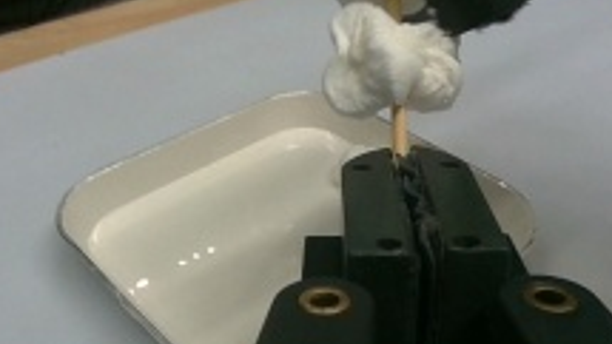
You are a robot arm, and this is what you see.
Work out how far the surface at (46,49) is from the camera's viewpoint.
About 44.3cm
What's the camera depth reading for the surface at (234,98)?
About 35.6cm
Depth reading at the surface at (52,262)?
About 25.1cm
